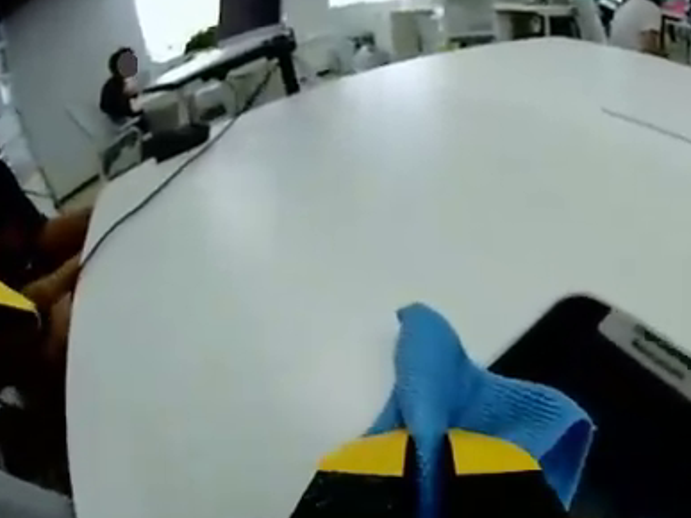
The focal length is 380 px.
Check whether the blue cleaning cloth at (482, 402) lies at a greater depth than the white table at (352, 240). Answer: no
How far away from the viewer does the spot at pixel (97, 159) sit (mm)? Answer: 1937 mm
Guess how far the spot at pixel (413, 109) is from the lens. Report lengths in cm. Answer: 42.3 cm
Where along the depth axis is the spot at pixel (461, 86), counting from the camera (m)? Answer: 0.478 m
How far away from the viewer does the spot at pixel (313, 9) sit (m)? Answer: 4.133 m
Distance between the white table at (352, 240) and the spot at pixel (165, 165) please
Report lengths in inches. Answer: 15.4 in
